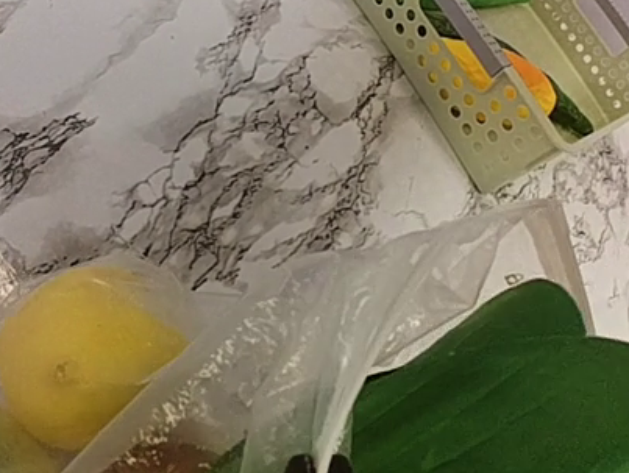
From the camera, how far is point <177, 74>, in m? 0.284 metres
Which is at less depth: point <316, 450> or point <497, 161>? Point <316, 450>
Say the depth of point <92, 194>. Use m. 0.236 metres
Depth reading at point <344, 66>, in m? 0.346 metres
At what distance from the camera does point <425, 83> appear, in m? 0.358 metres
